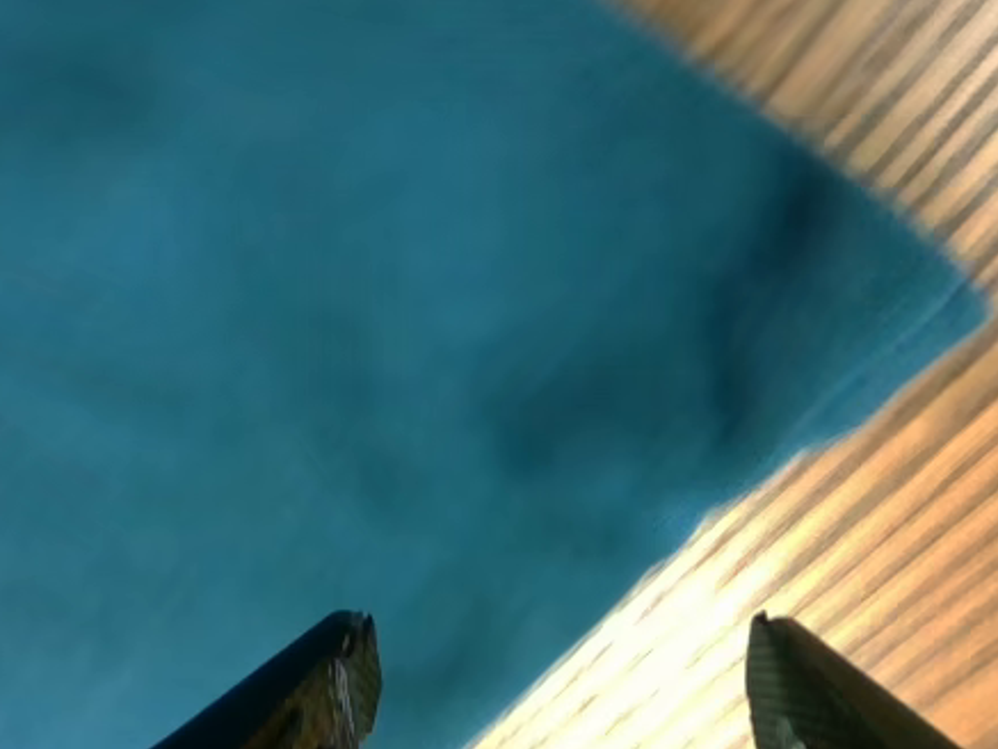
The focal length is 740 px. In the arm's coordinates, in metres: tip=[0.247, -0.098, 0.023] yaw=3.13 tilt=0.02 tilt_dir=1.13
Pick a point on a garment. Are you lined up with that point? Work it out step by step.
Garment: at (357, 298)
Going straight down, the gripper lands at: (563, 485)
Offset right in the image ≈ -0.032 m
Offset up in the image ≈ 0.034 m
Image right, in the arm's axes = (cos(yaw), sin(yaw)) = (cos(3.13), sin(3.13)) = (-1.000, 0.012)
Image up, in the arm's axes = (-sin(yaw), cos(yaw)) = (-0.012, -1.000)
Move = offset right * image right + offset up * image up = -0.032 * (-1.000, 0.012) + 0.034 * (-0.012, -1.000) = (0.032, -0.034) m
New position = tip + move = (0.247, -0.098) + (0.032, -0.034) = (0.279, -0.132) m
Length of the move = sqrt(0.032^2 + (-0.034)^2) = 0.047 m
Lined up (within 0.02 m)? 0.047 >= 0.02, so no
